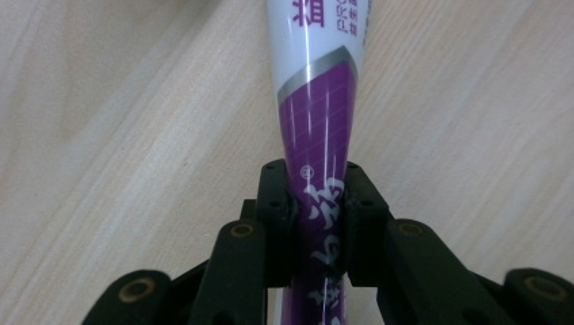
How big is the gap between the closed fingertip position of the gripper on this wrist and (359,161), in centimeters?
2.7

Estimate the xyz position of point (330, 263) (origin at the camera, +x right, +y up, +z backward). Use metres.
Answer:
(0.012, -0.028, -0.083)

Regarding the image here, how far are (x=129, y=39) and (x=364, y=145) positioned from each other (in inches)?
4.18

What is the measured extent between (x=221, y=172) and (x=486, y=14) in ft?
0.428

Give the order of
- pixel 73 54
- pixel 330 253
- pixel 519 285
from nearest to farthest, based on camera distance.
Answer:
pixel 519 285 → pixel 330 253 → pixel 73 54

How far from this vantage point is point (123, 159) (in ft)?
0.402

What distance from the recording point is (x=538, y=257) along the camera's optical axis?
13.5 cm

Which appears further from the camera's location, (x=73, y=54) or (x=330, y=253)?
(x=73, y=54)

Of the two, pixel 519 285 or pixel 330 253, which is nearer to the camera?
pixel 519 285

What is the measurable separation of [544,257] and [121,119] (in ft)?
0.652

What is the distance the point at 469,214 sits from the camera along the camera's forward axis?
0.432 feet

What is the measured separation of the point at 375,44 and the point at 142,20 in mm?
95

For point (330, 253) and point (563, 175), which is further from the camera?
point (563, 175)

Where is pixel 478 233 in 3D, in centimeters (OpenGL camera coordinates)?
(8.7, -3.2, -13.3)

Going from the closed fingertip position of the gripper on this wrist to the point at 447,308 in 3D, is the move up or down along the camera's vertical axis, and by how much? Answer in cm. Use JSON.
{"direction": "down", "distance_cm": 1.6}

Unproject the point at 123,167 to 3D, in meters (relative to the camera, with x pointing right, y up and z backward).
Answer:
(-0.069, -0.002, -0.123)

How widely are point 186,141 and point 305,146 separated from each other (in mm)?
62

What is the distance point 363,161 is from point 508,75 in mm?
73

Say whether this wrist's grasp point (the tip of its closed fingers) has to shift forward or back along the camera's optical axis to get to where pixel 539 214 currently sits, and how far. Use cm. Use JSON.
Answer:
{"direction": "forward", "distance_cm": 2.0}

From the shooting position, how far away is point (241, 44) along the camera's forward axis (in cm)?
12.0

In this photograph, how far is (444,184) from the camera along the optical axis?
0.130 meters

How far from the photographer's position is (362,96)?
4.89 inches

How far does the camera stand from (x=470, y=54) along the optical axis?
124mm

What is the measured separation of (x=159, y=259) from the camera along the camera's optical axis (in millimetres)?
127

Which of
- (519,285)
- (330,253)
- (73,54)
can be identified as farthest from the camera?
(73,54)

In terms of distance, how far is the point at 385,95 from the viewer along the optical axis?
124 mm

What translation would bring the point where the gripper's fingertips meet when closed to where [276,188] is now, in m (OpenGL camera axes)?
(-0.013, 0.000, 0.030)
